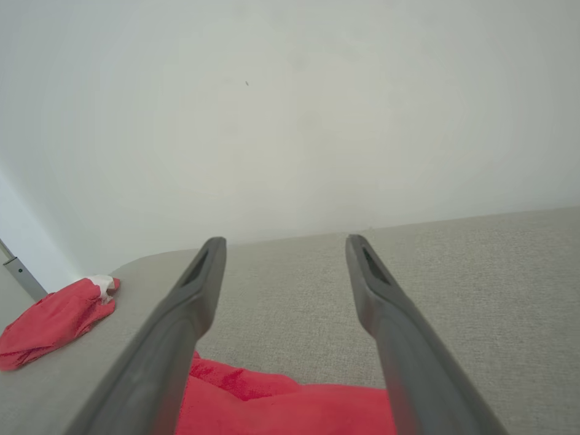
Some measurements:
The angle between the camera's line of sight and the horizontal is 22 deg.
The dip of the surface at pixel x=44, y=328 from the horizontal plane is 10 deg.
